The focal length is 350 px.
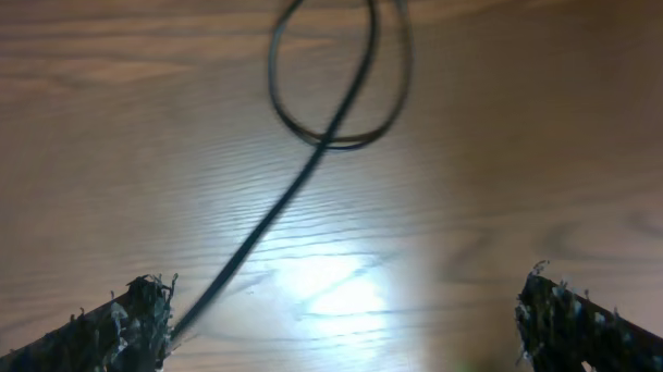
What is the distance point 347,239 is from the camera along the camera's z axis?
1.008 ft

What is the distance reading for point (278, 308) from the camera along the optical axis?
1.070ft

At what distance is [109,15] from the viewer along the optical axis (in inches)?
9.77

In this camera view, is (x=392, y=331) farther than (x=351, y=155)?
Yes

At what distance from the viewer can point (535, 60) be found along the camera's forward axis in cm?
26.6

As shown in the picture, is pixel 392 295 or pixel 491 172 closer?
pixel 491 172

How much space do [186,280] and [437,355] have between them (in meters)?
0.25

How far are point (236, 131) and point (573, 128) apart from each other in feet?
0.89

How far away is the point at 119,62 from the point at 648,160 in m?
0.43

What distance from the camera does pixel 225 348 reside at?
338 millimetres

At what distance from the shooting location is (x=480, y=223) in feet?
1.00

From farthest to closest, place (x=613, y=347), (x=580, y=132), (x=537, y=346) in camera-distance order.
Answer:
(x=580, y=132), (x=537, y=346), (x=613, y=347)

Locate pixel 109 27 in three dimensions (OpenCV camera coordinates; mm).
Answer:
(-159, -113, 250)

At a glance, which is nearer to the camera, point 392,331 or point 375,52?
point 375,52

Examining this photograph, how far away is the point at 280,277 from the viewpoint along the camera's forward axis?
0.32 meters

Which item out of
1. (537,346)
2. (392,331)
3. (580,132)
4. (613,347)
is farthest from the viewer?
(392,331)

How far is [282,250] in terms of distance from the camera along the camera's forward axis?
308 mm

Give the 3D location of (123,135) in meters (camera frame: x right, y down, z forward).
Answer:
(-0.162, -0.039, 0.274)

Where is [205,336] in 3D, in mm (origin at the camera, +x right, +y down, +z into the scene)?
(-119, 142, 333)

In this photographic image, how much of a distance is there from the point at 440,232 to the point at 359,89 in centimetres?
14.1

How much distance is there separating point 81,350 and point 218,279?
0.853ft

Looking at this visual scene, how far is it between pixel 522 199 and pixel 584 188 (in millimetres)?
54

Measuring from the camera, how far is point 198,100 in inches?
10.54
